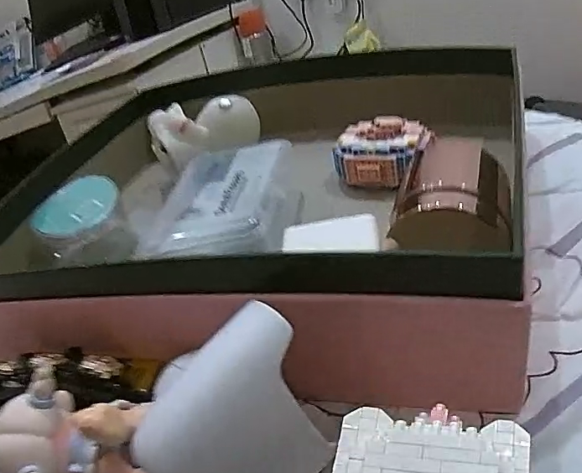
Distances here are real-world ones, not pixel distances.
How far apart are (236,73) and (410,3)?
105.0 centimetres

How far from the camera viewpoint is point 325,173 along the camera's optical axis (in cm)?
30.3

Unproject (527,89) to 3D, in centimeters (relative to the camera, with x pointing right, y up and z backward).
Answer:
(57.0, 40.9, -120.2)

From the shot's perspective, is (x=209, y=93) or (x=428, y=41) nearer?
(x=209, y=93)

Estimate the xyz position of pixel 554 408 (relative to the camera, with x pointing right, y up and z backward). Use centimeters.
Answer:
(8.0, -5.1, -13.7)

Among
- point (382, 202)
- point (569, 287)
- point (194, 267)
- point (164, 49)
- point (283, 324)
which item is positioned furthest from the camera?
point (164, 49)

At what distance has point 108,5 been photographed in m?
1.44

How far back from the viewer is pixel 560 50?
1.11m

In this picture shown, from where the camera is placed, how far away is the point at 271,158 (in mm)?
257

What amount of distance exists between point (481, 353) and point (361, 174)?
151mm

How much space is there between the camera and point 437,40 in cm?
125.8

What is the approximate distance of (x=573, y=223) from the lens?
214 millimetres

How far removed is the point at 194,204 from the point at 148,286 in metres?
0.08

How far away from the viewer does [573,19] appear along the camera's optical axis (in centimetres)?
105.3

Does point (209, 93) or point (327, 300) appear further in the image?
point (209, 93)

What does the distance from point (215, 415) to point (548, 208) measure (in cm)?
18.6

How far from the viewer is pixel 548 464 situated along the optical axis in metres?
0.12

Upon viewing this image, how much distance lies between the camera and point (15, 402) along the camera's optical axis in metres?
0.17

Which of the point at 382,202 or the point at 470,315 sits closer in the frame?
the point at 470,315

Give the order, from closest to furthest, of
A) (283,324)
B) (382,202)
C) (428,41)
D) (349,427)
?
(349,427) → (283,324) → (382,202) → (428,41)

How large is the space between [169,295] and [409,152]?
15.1 cm

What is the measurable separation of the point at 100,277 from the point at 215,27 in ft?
4.21

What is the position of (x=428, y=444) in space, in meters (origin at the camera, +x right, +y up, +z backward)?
(0.027, -0.041, -0.095)
